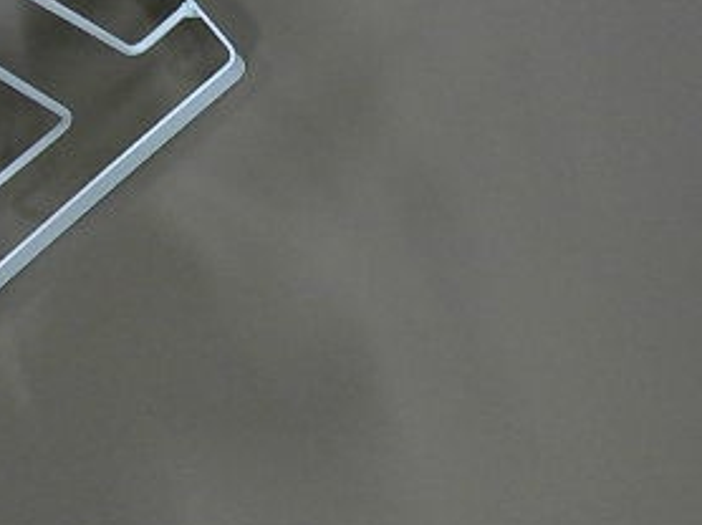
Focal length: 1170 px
Guess how far the spot at x=534, y=182 is from the lens. A rough figure will do. Write numbers in words.
=> Thirty-nine centimetres
Measure how far the spot at x=253, y=384 and the spot at x=534, y=182 are from each other. A rough figure will do. Write numbers in words.
=> Twelve centimetres
Find the distance between the spot at x=584, y=397 and the camera. A rough figure will do. Write numbers in words.
=> Thirty-eight centimetres
Is the spot at x=253, y=384 nearer than 77 centimetres to the camera or not?
=> Yep
Distance, the spot at x=233, y=79 to the spot at x=420, y=167? A rough figure will do. Write numbers in words.
=> Seven centimetres
How far is the spot at x=584, y=397 to the spot at x=172, y=311? A rough figure will do. Write numbers in words.
=> Fourteen centimetres
How far does the spot at x=233, y=79 lie from the point of view of this shot? A rough figure will do. Write numbers in words.
=> Forty-one centimetres
